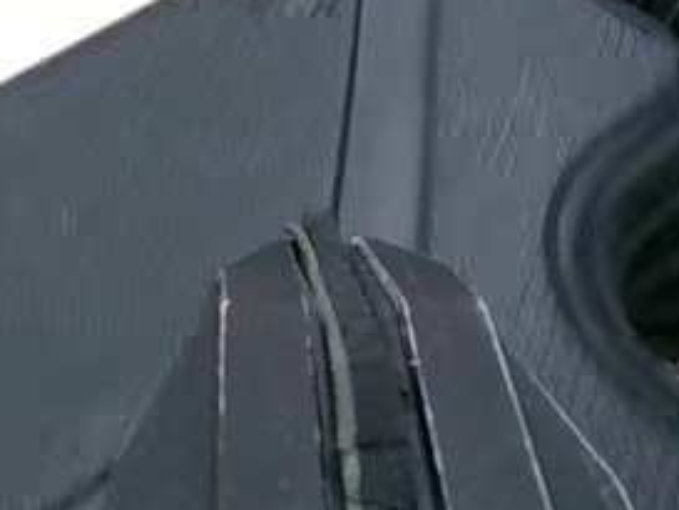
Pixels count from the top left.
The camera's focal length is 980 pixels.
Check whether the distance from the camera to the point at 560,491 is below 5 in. yes
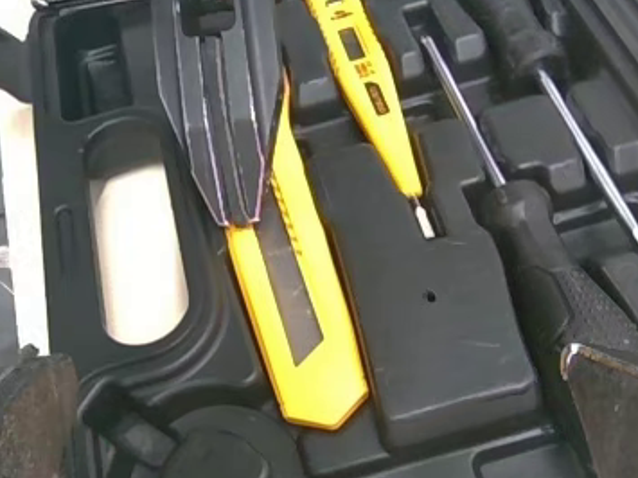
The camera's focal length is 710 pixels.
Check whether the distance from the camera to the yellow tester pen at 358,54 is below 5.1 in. no
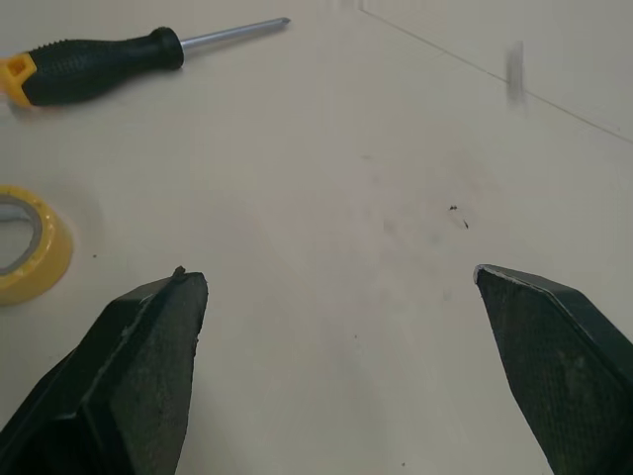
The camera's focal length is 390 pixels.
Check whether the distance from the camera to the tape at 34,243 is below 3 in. no
